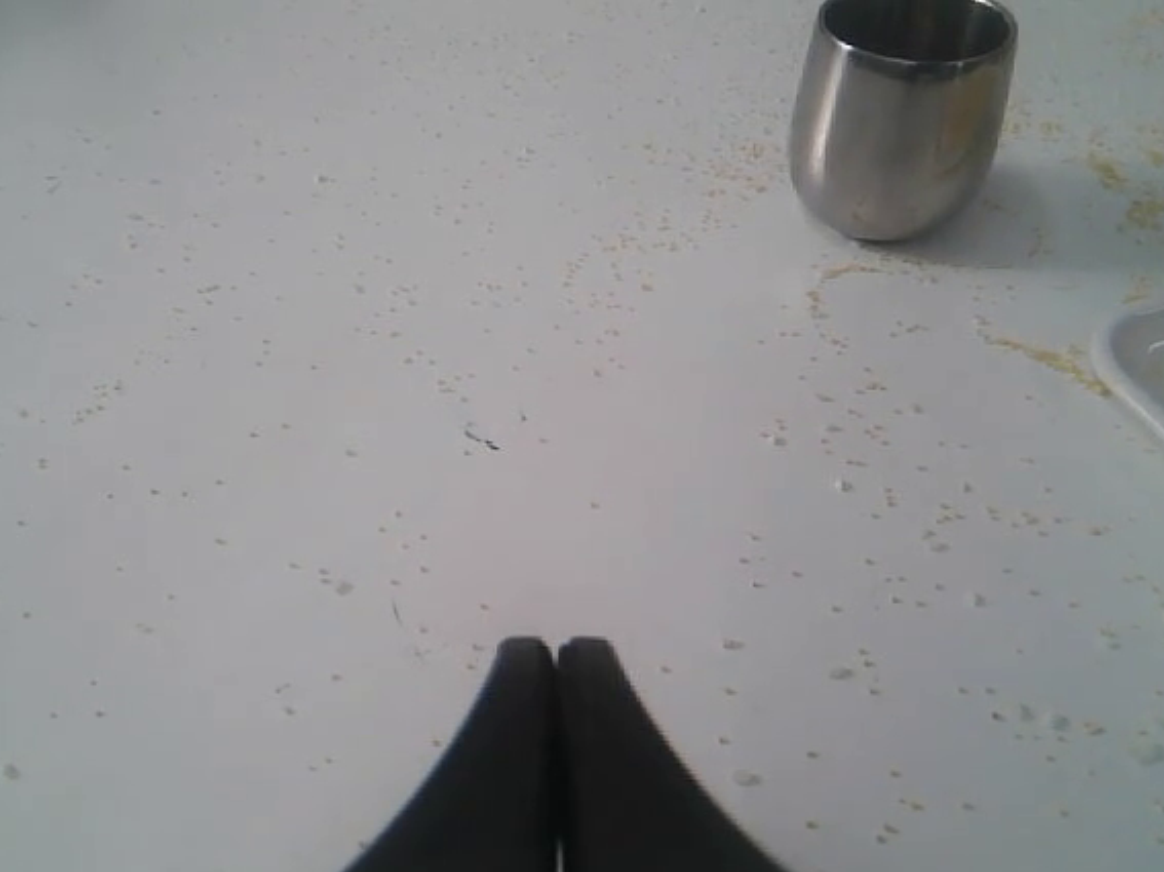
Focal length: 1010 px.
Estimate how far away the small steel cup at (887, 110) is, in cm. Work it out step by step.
Actual span ≈ 7.1 cm
Edge pixels: (797, 94), (999, 132)
Span in pixels = sqrt((999 - 797)^2 + (132 - 94)^2) = 206 px
Distance = focal length * actual span / span in pixels = 1010 * 7.1 / 206 = 34.8 cm
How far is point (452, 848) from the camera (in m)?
0.07
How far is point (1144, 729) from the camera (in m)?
0.25
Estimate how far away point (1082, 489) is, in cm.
30.5
